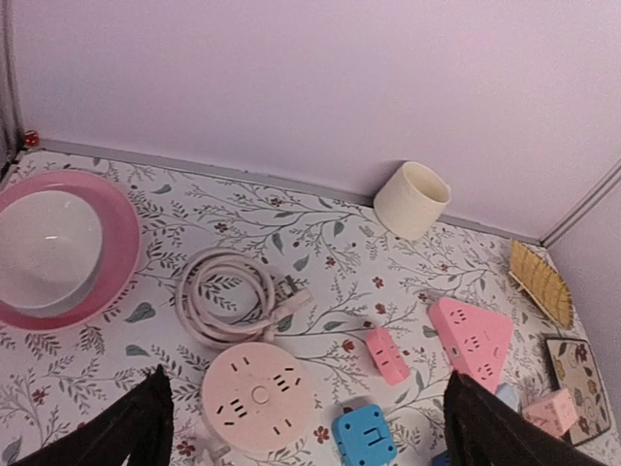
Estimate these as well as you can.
Point to a pink plate. It may not be in the frame, in which case answer 'n/a'.
(117, 252)

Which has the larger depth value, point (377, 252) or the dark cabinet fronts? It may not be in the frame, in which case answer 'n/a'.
n/a

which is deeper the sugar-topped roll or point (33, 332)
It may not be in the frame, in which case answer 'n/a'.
n/a

